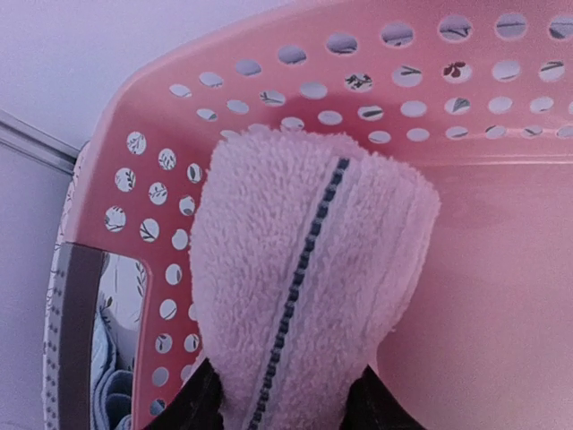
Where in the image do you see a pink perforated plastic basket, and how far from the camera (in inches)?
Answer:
(501,296), 3.5 inches
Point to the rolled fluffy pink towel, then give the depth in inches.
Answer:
(304,270), 2.2 inches
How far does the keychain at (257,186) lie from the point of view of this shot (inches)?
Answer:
no keychain in view
